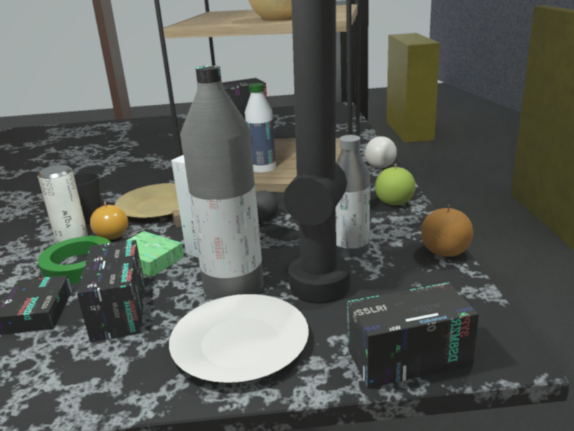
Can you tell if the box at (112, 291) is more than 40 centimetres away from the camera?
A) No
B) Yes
B
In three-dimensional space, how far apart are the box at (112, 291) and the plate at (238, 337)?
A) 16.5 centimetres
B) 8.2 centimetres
A
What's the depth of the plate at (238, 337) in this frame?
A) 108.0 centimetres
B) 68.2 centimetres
B
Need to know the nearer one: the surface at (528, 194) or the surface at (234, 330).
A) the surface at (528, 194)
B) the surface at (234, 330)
B
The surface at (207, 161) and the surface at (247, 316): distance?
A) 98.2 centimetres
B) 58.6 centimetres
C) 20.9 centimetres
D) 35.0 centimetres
C
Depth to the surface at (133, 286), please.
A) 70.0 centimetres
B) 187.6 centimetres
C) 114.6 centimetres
A
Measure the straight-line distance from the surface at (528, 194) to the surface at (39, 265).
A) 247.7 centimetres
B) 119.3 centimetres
A
